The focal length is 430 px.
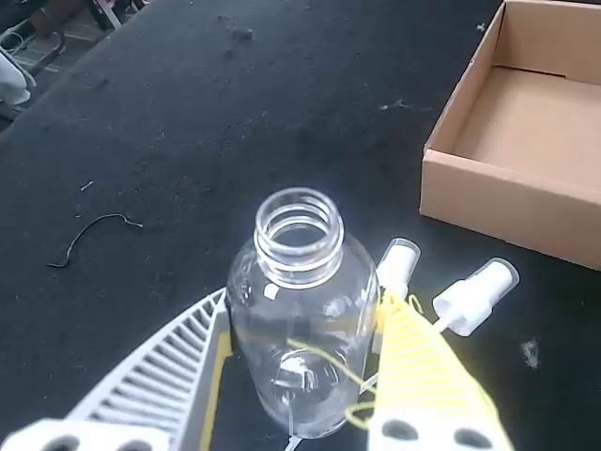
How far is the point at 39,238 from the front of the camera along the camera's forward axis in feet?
1.063

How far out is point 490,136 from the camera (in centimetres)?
28.4

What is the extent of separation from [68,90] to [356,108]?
29.3 cm

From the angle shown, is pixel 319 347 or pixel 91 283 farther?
pixel 91 283

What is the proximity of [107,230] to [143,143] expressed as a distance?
86mm

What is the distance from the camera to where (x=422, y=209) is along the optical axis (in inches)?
10.22

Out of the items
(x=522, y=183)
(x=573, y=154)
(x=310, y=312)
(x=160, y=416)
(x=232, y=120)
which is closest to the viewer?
(x=160, y=416)

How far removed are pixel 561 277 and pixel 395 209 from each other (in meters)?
0.095

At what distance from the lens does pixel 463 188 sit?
0.751 ft

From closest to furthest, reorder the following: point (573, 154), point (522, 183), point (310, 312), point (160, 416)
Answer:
point (160, 416) < point (310, 312) < point (522, 183) < point (573, 154)

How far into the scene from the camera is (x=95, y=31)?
1.730 metres

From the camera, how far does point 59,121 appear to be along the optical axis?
1.319 feet

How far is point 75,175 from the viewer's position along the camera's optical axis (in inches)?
14.00

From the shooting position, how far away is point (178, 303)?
26.6 centimetres

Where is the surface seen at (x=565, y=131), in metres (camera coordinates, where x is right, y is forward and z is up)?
(0.177, 0.275, 0.056)

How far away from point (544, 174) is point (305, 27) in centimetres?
24.8

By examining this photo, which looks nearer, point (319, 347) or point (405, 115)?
point (319, 347)

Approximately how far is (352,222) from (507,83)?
6.14 inches

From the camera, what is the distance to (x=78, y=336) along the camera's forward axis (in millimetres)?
269

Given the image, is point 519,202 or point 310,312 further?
point 519,202

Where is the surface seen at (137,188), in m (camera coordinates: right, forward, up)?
(-0.118, 0.331, 0.023)

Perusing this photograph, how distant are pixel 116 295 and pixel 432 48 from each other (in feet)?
0.993

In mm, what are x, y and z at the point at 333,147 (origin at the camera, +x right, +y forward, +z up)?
(32, 310, 52)
